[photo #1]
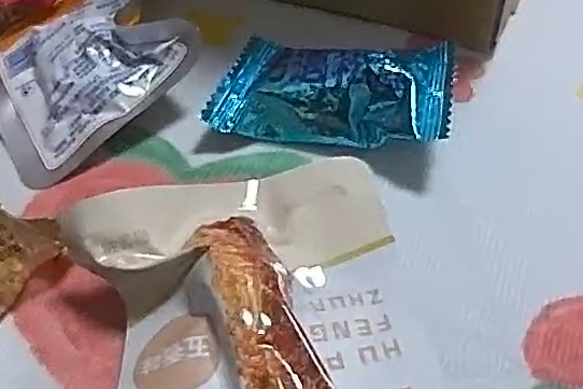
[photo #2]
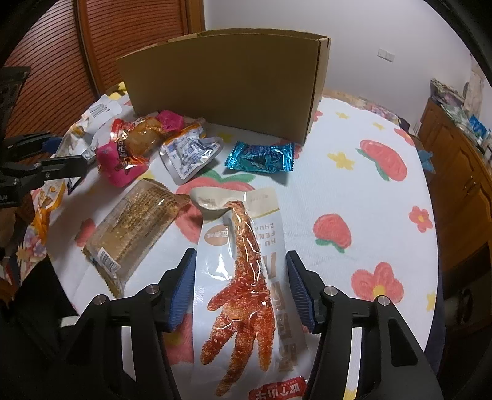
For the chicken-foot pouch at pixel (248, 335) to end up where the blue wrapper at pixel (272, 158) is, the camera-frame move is 0.025 metres to the right, 0.108 metres up and 0.091 metres forward.
